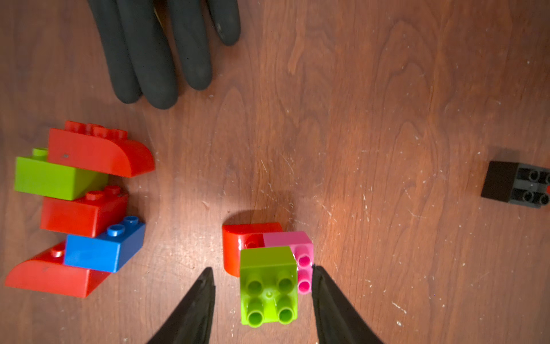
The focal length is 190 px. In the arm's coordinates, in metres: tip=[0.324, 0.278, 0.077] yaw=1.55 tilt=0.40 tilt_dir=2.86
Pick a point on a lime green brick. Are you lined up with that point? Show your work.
Lime green brick: pixel (268, 286)
Spot straight below the gripper: (266, 277)
Error right in the picture ~ 0.001 m
Error up in the picture ~ -0.005 m
Picture right, in the arm's axes = (cos(yaw), sin(yaw)) = (cos(1.55), sin(1.55)) = (0.021, 1.000)
Picture up, in the arm's axes = (-sin(yaw), cos(yaw)) = (-1.000, 0.021)
Move = error right * picture right + error up * picture up = 0.001 * (0.021, 1.000) + (-0.005) * (-1.000, 0.021) = (0.005, 0.001) m
Target = tip + move = (0.324, 0.278) + (0.005, 0.001) = (0.329, 0.279) m
Length of the move = sqrt(0.005**2 + 0.001**2) = 0.005 m
Lined up (within 0.02 m)? 0.005 < 0.02, so yes
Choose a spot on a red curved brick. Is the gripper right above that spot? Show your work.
Red curved brick: pixel (234, 247)
Spot straight below the gripper: (266, 277)
Error right in the picture ~ -0.018 m
Error up in the picture ~ -0.006 m, ignoring height (the point only appears above the landing spot because of the viewpoint)
Picture right, in the arm's axes = (cos(yaw), sin(yaw)) = (cos(1.55), sin(1.55)) = (0.021, 1.000)
Picture up, in the arm's axes = (-sin(yaw), cos(yaw)) = (-1.000, 0.021)
Move = error right * picture right + error up * picture up = -0.018 * (0.021, 1.000) + (-0.006) * (-1.000, 0.021) = (0.006, -0.018) m
Target = tip + move = (0.324, 0.278) + (0.006, -0.018) = (0.330, 0.260) m
Length of the move = sqrt(0.006**2 + (-0.018)**2) = 0.019 m
Lined up (within 0.02 m)? 0.019 < 0.02, so yes
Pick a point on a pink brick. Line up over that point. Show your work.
Pink brick: pixel (301, 252)
Spot straight below the gripper: (266, 277)
Error right in the picture ~ 0.025 m
Error up in the picture ~ -0.001 m
Picture right, in the arm's axes = (cos(yaw), sin(yaw)) = (cos(1.55), sin(1.55)) = (0.021, 1.000)
Picture up, in the arm's axes = (-sin(yaw), cos(yaw)) = (-1.000, 0.021)
Move = error right * picture right + error up * picture up = 0.025 * (0.021, 1.000) + (-0.001) * (-1.000, 0.021) = (0.002, 0.025) m
Target = tip + move = (0.324, 0.278) + (0.002, 0.025) = (0.326, 0.303) m
Length of the move = sqrt(0.002**2 + 0.025**2) = 0.025 m
Lined up already (within 0.02 m)? 0.025 >= 0.02, so no
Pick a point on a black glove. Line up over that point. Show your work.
Black glove: pixel (154, 54)
Spot straight below the gripper: (266, 277)
Error right in the picture ~ -0.067 m
Error up in the picture ~ 0.115 m
Picture right, in the arm's axes = (cos(yaw), sin(yaw)) = (cos(1.55), sin(1.55)) = (0.021, 1.000)
Picture up, in the arm's axes = (-sin(yaw), cos(yaw)) = (-1.000, 0.021)
Move = error right * picture right + error up * picture up = -0.067 * (0.021, 1.000) + 0.115 * (-1.000, 0.021) = (-0.116, -0.065) m
Target = tip + move = (0.324, 0.278) + (-0.116, -0.065) = (0.208, 0.213) m
Length of the move = sqrt((-0.116)**2 + (-0.065)**2) = 0.133 m
Lined up already (within 0.02 m)? 0.133 >= 0.02, so no
